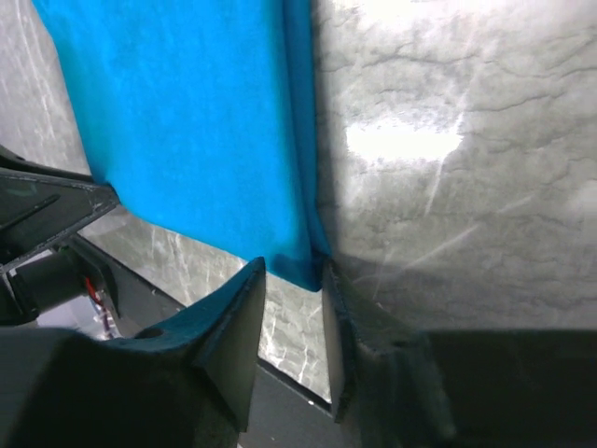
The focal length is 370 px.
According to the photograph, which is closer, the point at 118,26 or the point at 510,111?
the point at 510,111

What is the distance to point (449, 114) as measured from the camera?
0.095 meters

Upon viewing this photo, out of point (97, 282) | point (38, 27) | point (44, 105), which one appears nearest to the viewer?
point (38, 27)

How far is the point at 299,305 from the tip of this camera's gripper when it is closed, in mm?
34

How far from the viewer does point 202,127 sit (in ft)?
0.517

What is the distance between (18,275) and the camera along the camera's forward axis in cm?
40.6

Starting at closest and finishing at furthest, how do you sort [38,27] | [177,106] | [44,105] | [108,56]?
[177,106] → [108,56] → [38,27] → [44,105]

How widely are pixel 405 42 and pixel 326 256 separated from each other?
80 mm

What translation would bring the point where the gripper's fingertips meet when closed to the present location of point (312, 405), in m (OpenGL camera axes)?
(0.009, -0.084, -0.054)

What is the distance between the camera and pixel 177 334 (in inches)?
2.93

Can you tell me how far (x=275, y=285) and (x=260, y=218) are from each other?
1.83 inches

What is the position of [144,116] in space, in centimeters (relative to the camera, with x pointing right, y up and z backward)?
(-8.5, 5.6, -19.2)

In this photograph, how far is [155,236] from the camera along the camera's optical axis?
0.272m

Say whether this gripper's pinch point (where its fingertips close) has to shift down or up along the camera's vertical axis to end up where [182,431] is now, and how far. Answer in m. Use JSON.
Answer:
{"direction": "down", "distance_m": 0.017}

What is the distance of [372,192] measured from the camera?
0.399ft

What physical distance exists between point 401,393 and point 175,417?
39 millimetres

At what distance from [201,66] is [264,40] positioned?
40 mm

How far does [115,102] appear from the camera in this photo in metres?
0.210

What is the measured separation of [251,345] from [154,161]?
0.133 meters

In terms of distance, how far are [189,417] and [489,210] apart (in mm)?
86

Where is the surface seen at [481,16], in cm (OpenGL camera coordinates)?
(4.0, 4.7, -8.2)

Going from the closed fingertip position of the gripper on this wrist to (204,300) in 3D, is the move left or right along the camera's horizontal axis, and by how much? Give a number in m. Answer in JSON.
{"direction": "left", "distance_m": 0.022}

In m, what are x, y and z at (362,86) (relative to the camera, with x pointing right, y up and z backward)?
(0.017, 0.041, -0.109)

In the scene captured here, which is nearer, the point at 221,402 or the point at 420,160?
the point at 221,402

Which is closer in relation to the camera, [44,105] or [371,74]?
[371,74]

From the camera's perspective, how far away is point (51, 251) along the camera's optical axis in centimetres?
49.0

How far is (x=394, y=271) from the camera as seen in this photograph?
0.128 metres
